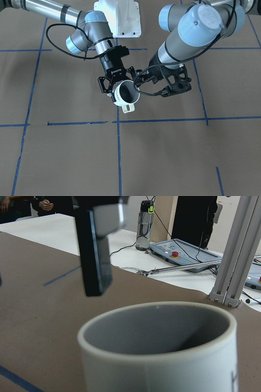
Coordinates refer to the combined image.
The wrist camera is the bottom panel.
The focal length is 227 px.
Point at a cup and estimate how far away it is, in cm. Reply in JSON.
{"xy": [156, 369], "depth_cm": 7.8}
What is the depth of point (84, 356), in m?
0.11
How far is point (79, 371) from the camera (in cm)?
34.1
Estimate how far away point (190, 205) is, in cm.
144.3
